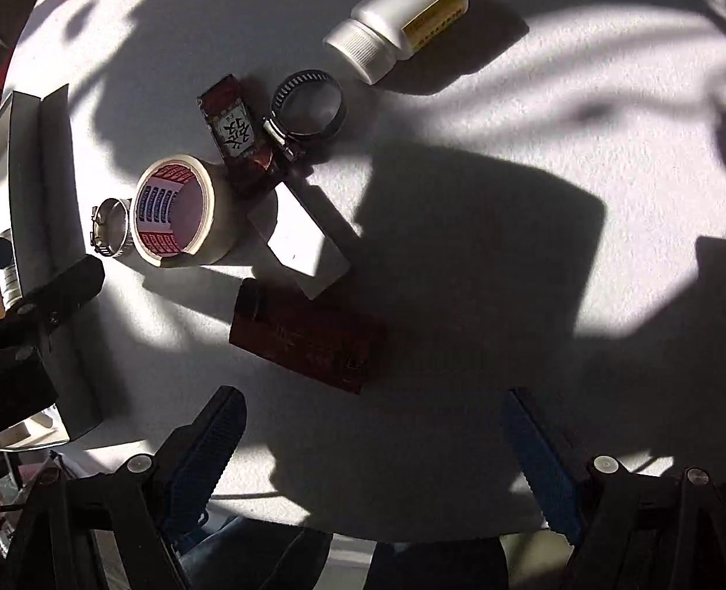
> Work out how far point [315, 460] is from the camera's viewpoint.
~6.9in.
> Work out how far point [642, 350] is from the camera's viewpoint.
~5.6in.
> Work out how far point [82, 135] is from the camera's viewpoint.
~6.8in.
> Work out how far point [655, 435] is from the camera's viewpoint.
~5.7in.
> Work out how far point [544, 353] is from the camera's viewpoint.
~5.9in.
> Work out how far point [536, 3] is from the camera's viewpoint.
~4.9in.
